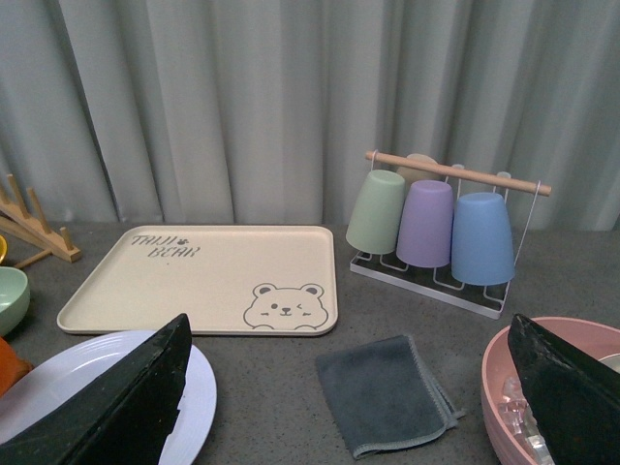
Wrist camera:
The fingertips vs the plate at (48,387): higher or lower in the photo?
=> higher
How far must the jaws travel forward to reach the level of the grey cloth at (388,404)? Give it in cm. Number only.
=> 18.8
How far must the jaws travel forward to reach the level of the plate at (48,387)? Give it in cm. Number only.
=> 19.5
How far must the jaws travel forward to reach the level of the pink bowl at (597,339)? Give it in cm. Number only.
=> 20.8
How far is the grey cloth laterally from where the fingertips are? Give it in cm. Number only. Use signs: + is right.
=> 7.4
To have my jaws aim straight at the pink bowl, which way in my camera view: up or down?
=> down
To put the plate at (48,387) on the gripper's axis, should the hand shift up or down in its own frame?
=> down
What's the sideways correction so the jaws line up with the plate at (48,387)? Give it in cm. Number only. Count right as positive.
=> -28.7
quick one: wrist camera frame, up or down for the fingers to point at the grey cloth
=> down
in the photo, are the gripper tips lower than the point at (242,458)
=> no
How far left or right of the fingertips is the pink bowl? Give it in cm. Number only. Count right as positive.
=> 28.1
